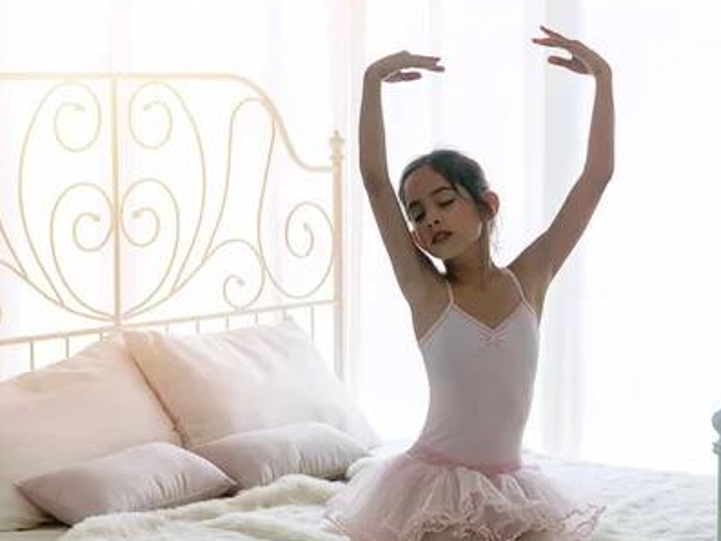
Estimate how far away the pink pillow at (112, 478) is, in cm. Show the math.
Edge pixels: (27, 499), (215, 466)
True span ≈ 34.4 cm
Span in pixels = sqrt((215 - 27)^2 + (499 - 466)^2) = 191 px
Focal length ≈ 1610 px
Depth = focal length * true span / span in pixels = 1610 * 34.4 / 191 = 290.0 cm
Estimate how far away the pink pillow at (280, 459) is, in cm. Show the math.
Edge pixels: (206, 459), (359, 443)
True span ≈ 30.1 cm
Span in pixels = sqrt((359 - 206)^2 + (459 - 443)^2) = 154 px
Depth = focal length * true span / span in pixels = 1610 * 30.1 / 154 = 314.7 cm
